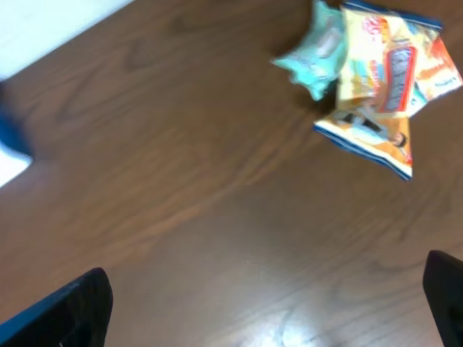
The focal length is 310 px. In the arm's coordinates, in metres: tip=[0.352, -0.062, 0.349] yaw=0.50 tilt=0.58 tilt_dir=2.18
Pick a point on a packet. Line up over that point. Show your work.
Packet: pixel (314, 61)
Where the gripper would land: (275, 234)
Error right in the picture: about 0.053 m
Error up in the picture: about 0.229 m
Picture right, in the arm's axes = (cos(yaw), sin(yaw)) = (cos(0.50), sin(0.50)) = (0.878, 0.479)
Picture up, in the arm's axes = (-sin(yaw), cos(yaw)) = (-0.479, 0.878)
Move = error right * picture right + error up * picture up = 0.053 * (0.878, 0.479) + 0.229 * (-0.479, 0.878) = (-0.063, 0.226) m
Goal = tip + move = (0.352, -0.062) + (-0.063, 0.226) = (0.289, 0.164) m
Length of the move = sqrt((-0.063)^2 + 0.226^2) = 0.235 m
Lined up before moving (within 0.02 m)? 0.235 >= 0.02, so no
